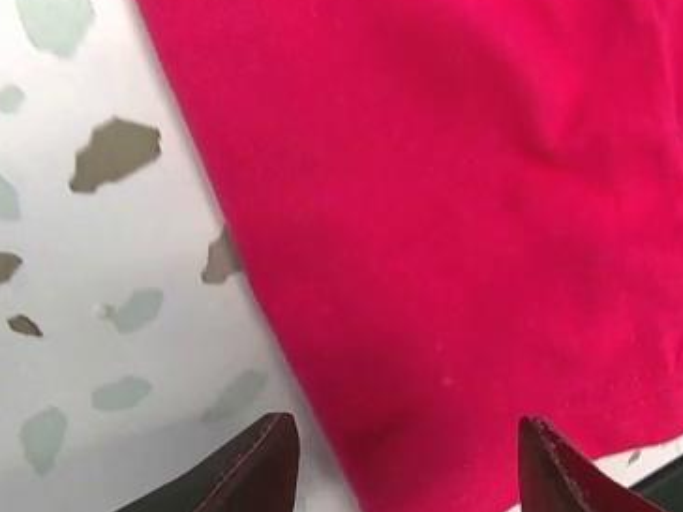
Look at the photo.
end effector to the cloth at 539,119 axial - 7cm
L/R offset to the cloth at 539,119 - right by 3cm
